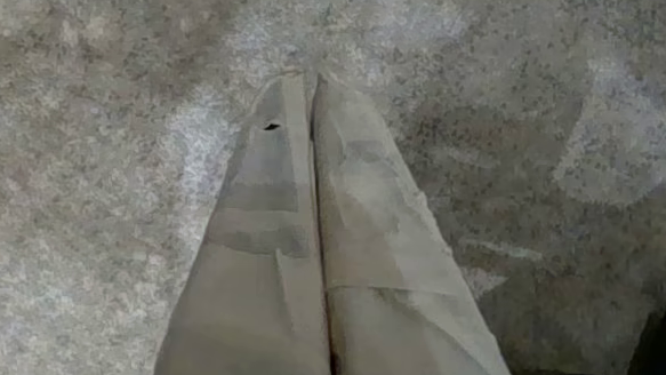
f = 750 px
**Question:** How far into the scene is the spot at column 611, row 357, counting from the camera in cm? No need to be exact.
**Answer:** around 57 centimeters

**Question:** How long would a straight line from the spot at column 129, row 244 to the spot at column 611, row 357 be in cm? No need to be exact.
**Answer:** around 36 centimeters

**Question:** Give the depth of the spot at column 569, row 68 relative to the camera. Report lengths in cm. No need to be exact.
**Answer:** around 50 centimeters

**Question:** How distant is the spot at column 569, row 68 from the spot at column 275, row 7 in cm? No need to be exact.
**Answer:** around 20 centimeters

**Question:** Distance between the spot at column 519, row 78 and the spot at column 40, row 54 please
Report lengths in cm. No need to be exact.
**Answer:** around 32 centimeters

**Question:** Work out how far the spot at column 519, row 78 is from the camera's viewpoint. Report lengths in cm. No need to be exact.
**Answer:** around 50 centimeters

